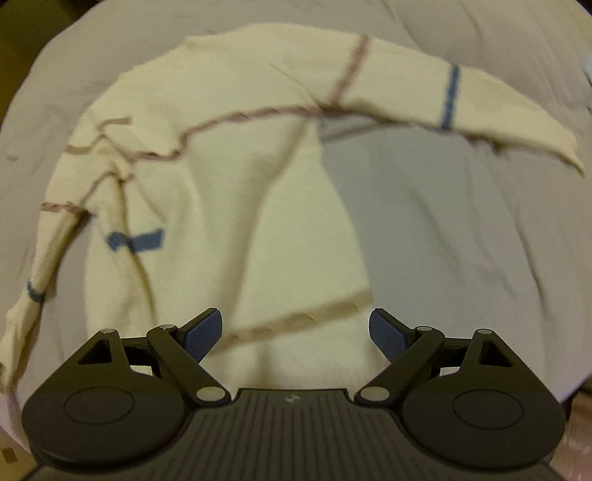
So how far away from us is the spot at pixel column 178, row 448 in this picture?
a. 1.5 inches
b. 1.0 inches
a
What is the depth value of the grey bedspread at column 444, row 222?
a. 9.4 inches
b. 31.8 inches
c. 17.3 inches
a
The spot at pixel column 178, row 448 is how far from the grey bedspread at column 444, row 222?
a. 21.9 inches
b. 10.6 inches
b
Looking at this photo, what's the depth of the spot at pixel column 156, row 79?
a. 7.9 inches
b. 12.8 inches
b
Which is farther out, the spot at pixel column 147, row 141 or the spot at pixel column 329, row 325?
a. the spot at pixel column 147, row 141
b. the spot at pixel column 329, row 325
a
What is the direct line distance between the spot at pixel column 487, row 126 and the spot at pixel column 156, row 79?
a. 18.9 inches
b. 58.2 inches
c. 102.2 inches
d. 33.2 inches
a
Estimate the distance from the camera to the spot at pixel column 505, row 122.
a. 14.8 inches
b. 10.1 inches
b
